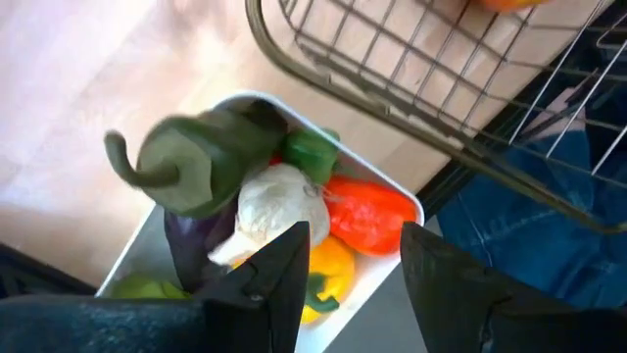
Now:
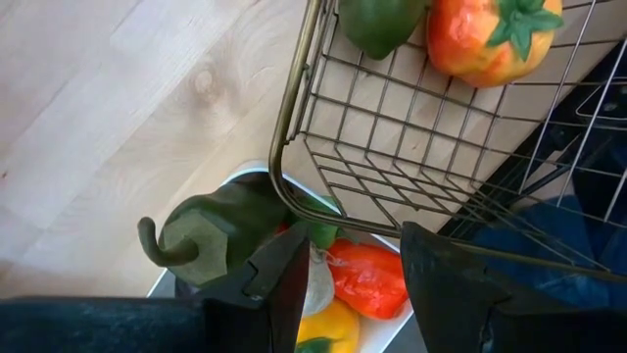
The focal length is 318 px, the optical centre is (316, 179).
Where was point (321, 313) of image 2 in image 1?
[316, 249]
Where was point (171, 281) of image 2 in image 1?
[161, 218]
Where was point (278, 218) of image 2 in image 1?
[270, 146]
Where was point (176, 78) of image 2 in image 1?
out of view
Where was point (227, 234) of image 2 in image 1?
[211, 158]
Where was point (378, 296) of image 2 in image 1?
[375, 233]
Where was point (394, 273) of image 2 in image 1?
[392, 210]
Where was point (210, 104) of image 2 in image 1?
[193, 26]
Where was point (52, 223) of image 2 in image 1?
[29, 158]
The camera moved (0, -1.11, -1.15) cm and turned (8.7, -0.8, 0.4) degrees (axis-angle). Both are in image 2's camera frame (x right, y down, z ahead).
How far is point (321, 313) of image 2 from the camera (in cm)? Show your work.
In image 1: (316, 249)
Lens distortion: small
Corrected for the turn = (316, 249) rotated by (-8.7, 0.8, -0.4) degrees = (321, 302)
Shift in y = 302 - 313 = -11 px
Pixels from centre = 302 - 179 = 123 px
Depth = (focal length * move down - pixels from centre * move ahead) / shift = (318 * (-1.11) - 123 * (-1.15)) / (-11) = (-352.98 - (-141.45)) / (-11) = -211.53 / (-11) = 19.2 cm
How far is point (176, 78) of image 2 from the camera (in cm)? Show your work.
In image 1: out of view, so can't triangulate
Estimated depth ~ 21.2 cm
